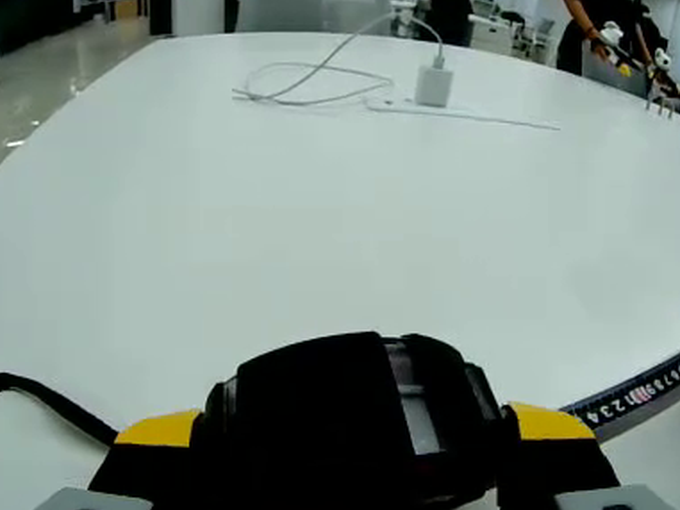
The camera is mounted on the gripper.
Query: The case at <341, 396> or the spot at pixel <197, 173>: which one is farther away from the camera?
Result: spot at pixel <197, 173>
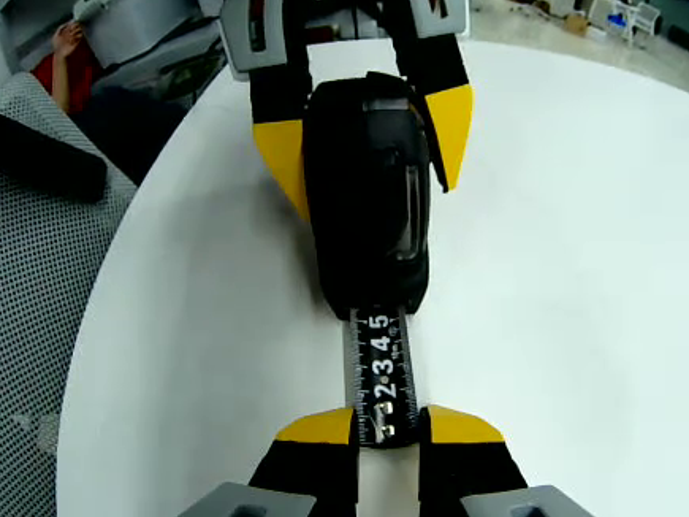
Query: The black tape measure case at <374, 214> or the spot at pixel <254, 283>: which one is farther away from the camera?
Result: spot at pixel <254, 283>
